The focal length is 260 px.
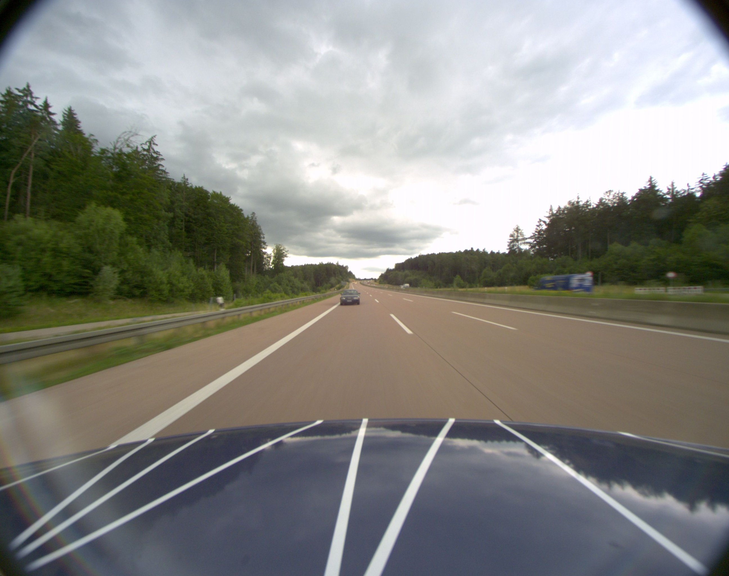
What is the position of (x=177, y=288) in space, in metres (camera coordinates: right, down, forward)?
(-30.61, -0.30, 41.69)

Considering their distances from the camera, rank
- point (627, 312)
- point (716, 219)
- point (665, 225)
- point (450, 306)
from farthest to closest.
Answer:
point (665, 225), point (716, 219), point (450, 306), point (627, 312)

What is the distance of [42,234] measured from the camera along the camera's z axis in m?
24.7

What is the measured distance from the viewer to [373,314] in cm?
1548

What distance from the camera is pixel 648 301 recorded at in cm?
941

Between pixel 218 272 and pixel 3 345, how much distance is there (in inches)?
1918

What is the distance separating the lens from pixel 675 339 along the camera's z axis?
22.5 ft

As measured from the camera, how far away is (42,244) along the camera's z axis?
81.7ft

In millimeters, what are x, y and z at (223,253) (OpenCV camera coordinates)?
(-41564, -10936, 74549)

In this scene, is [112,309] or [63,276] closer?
[63,276]

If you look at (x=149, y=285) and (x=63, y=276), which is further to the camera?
(x=149, y=285)

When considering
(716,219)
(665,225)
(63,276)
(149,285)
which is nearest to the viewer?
(63,276)

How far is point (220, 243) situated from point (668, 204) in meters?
128

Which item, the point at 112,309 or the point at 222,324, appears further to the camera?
the point at 112,309

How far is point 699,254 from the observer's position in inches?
1779

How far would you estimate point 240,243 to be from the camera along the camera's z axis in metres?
79.5

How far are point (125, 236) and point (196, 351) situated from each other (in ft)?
130

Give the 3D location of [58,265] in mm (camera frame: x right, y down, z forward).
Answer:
(-31629, -2634, 26376)

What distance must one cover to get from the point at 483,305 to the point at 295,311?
45.2 feet

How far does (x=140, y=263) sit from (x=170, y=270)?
5.65 meters

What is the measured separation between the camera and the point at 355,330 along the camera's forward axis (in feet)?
32.7

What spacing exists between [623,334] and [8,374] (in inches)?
567

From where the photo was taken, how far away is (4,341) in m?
17.3
